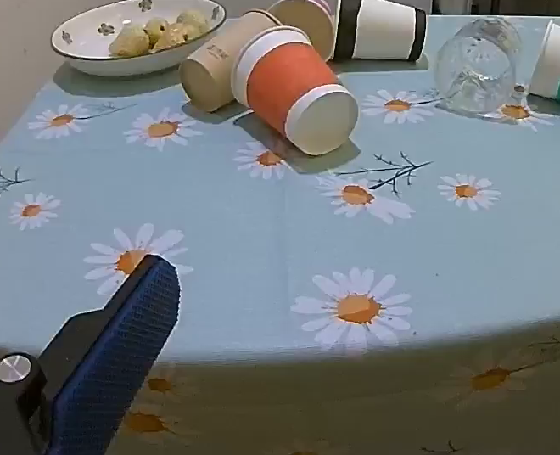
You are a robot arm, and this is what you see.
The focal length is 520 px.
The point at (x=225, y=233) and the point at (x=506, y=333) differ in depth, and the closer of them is the point at (x=506, y=333).
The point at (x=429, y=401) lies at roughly 283 millimetres from the camera.
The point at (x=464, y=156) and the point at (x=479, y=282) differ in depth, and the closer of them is the point at (x=479, y=282).
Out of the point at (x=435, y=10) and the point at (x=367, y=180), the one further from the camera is the point at (x=435, y=10).
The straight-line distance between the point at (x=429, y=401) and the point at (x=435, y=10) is 1724 millimetres.
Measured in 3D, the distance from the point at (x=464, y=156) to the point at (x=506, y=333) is 167 millimetres.
